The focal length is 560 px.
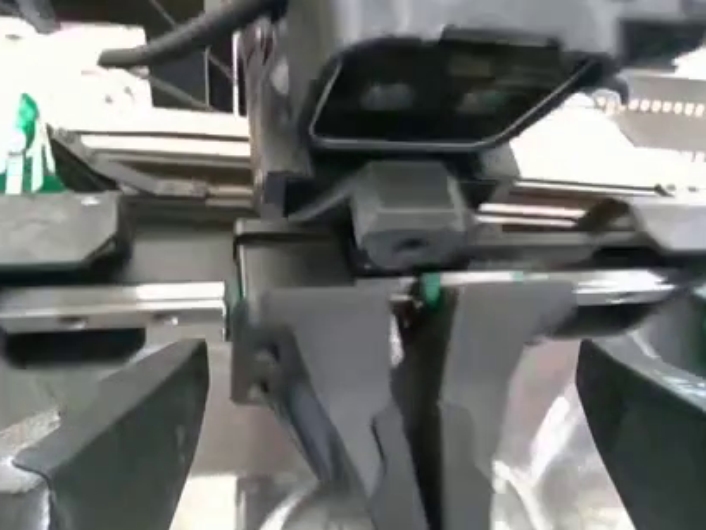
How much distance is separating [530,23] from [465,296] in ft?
0.18

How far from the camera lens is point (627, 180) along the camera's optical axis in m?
0.50

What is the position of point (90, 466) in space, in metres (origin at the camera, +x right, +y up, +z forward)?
(-0.031, -0.024, 0.066)

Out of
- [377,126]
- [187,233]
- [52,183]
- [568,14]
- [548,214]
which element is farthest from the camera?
[548,214]

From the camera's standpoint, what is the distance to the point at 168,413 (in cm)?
8.7

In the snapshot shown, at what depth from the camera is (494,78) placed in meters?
0.10

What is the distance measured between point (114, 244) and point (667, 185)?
20.10 inches

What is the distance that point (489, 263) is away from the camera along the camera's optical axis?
139 mm

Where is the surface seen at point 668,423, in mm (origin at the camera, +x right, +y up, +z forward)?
(45, -23, 80)

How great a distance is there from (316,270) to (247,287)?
0.053 ft

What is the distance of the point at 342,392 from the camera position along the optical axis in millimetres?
112

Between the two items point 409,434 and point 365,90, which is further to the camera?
point 409,434

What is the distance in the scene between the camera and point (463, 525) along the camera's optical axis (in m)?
0.11

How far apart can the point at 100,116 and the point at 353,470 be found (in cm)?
46.4

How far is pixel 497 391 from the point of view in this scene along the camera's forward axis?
12.0 cm

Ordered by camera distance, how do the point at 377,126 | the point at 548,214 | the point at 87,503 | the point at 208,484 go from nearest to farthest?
the point at 87,503 → the point at 377,126 → the point at 208,484 → the point at 548,214

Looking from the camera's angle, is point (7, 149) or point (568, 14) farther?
point (7, 149)

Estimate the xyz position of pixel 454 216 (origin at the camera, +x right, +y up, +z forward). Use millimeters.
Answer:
(22, 10, 120)

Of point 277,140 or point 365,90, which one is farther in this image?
point 277,140

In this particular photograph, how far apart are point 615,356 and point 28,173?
0.972 feet

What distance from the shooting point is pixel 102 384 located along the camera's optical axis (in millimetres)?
82

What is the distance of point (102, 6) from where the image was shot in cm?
62.8

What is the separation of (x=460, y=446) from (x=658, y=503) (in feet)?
0.13
